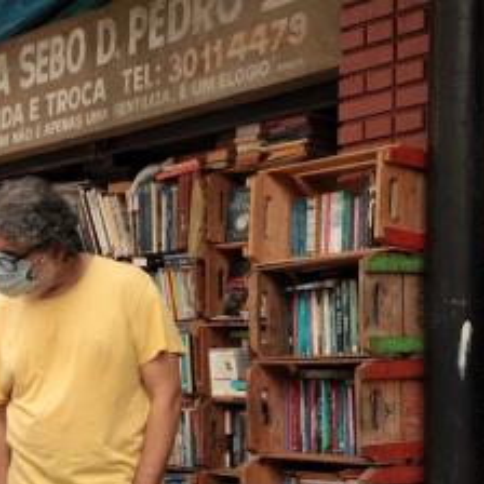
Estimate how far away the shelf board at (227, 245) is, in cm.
607.0
